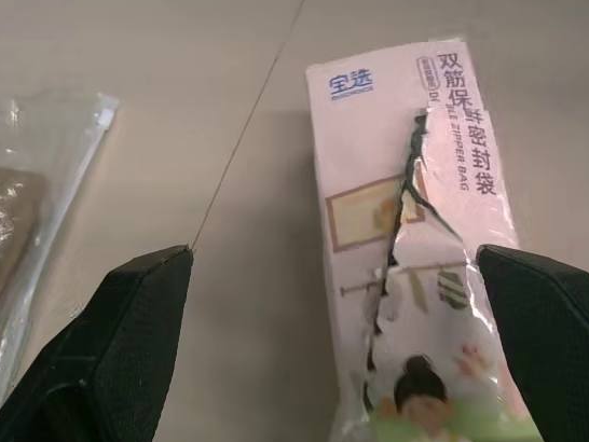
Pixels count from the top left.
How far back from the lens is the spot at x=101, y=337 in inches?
2.4 in

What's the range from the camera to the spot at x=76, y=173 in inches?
8.7 in

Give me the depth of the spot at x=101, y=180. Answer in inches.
9.1 in

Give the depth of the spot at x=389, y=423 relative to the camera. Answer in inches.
4.1 in

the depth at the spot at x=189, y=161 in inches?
8.7 in

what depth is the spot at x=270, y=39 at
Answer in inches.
9.3 in

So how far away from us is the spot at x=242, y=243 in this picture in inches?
7.6 in

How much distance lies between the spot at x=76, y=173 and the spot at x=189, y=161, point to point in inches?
2.4 in

